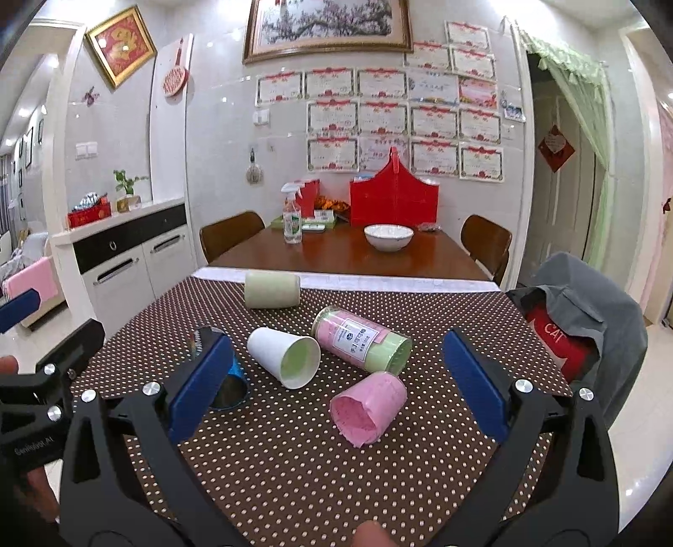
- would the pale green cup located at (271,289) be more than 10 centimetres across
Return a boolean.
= False
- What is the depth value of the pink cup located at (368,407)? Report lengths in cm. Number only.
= 22.6
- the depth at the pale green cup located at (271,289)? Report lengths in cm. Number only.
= 48.5
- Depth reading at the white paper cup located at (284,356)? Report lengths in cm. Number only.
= 28.9
